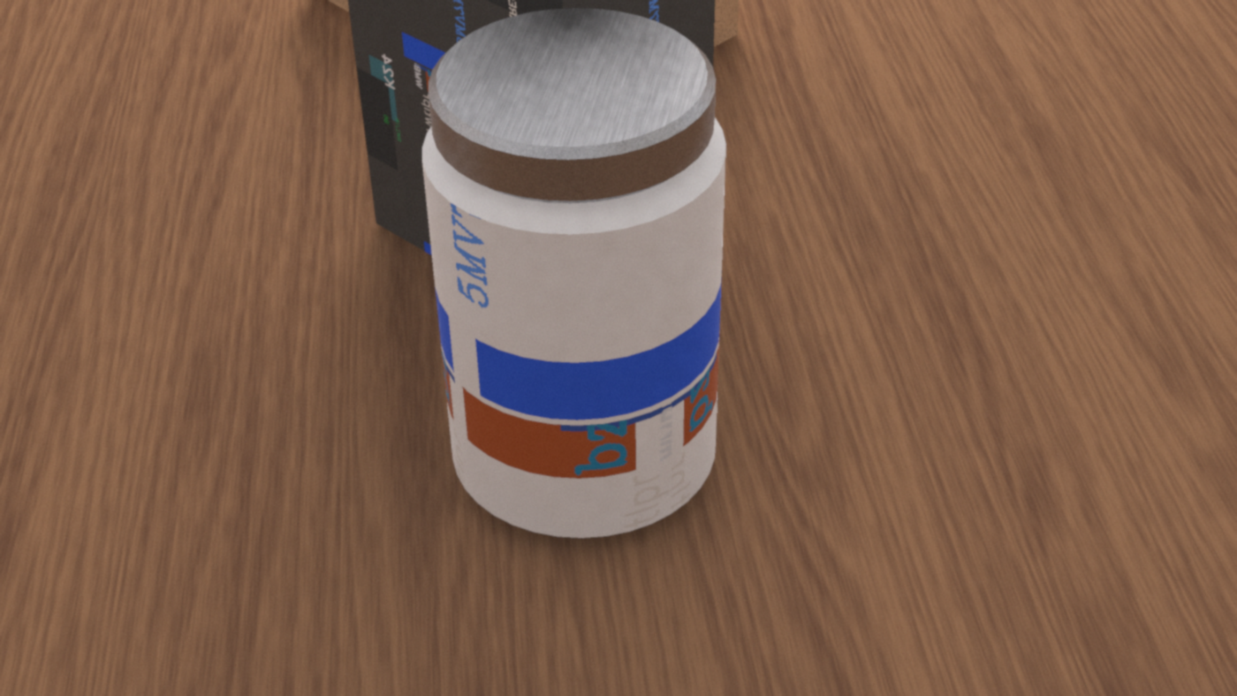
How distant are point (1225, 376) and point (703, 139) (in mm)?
200

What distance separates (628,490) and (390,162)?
16.0 centimetres

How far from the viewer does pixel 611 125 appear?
0.374 meters

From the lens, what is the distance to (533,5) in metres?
0.447

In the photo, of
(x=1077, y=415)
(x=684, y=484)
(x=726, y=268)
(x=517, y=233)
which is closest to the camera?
(x=517, y=233)

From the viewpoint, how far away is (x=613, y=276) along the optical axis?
38.5 cm

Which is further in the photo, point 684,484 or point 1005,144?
point 1005,144

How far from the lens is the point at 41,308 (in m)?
0.526

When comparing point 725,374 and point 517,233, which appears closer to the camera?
point 517,233

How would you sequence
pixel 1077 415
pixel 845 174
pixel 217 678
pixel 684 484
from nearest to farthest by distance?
pixel 217 678 < pixel 684 484 < pixel 1077 415 < pixel 845 174

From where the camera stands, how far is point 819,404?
19.17 inches

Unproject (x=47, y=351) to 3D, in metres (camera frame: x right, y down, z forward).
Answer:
(-0.174, 0.001, 0.510)

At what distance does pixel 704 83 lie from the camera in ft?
1.271

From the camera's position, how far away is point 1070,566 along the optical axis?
437mm

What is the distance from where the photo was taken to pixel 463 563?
44.0 centimetres

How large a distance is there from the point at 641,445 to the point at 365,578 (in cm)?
8.1

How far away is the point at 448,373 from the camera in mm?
432

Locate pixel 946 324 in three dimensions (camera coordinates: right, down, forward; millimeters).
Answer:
(101, -7, 515)

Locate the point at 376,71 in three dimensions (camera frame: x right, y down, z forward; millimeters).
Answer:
(-74, -85, 514)

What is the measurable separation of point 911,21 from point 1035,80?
6.1 cm

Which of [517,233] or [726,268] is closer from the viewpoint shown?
[517,233]

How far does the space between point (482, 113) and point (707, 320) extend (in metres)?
0.080

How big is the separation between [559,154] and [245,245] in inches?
8.44
